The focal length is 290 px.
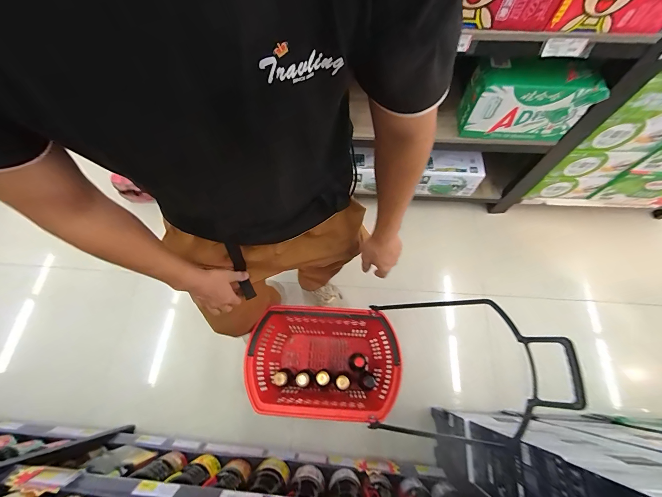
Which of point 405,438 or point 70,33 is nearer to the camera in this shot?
point 70,33

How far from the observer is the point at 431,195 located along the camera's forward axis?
1308 millimetres

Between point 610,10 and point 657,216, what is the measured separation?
1.14 meters

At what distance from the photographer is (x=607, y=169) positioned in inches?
42.46

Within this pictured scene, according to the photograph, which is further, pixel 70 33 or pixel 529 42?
pixel 529 42

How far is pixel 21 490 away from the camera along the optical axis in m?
0.63

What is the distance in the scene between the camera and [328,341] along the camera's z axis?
1.22 meters

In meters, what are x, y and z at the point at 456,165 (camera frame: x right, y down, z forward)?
(0.508, -0.334, 1.195)

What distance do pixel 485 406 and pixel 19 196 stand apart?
4.880ft

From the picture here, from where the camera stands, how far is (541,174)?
3.737 feet

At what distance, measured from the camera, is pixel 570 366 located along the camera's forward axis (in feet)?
2.06

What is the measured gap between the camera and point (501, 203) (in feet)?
4.33

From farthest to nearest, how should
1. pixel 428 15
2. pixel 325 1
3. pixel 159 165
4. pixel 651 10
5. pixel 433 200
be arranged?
pixel 433 200, pixel 651 10, pixel 159 165, pixel 428 15, pixel 325 1

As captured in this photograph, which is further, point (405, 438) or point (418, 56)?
point (405, 438)

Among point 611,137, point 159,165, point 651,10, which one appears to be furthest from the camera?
point 611,137

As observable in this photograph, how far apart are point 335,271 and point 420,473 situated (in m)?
0.70

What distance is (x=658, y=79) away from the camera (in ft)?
2.51

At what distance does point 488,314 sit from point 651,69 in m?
0.87

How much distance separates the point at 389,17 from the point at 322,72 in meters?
0.06

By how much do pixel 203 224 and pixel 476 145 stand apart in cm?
99.1

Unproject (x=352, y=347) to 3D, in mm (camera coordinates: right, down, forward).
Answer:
(86, 394, 1170)

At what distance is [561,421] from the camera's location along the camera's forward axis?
984 millimetres

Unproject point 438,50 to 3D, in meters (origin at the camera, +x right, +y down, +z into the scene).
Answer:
(0.094, -0.172, 0.257)
